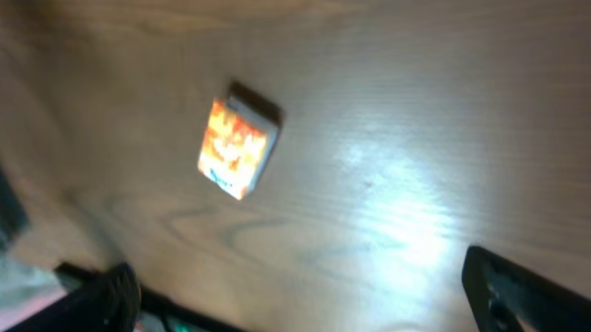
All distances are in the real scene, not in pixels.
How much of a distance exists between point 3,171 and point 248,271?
19.91 inches

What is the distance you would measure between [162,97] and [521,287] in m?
0.309

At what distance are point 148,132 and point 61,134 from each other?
0.555 ft

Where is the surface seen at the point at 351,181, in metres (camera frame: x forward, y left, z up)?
(0.259, -0.045, -0.013)

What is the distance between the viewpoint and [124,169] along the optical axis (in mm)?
389

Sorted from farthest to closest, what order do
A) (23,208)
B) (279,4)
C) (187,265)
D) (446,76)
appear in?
(23,208), (187,265), (279,4), (446,76)

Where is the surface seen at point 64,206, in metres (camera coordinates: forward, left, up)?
(0.506, 0.369, -0.065)

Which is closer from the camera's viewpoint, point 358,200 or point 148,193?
point 358,200

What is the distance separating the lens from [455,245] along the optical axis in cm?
24.5

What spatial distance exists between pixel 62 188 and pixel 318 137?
0.443 m

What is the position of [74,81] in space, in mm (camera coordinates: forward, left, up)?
(354, 248, 95)

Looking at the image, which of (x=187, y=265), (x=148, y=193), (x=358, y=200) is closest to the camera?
(x=358, y=200)

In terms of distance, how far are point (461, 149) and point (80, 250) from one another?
618 millimetres

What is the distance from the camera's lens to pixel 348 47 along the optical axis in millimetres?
213

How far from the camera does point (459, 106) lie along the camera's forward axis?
0.660 ft

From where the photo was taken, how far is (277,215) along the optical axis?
31.2 cm

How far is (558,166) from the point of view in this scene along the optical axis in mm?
193

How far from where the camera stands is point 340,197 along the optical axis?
0.887 ft

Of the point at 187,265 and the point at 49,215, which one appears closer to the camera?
the point at 187,265

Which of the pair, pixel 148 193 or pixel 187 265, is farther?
pixel 187 265

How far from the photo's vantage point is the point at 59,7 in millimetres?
311

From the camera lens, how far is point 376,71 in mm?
213

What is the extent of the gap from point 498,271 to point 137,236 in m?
0.463
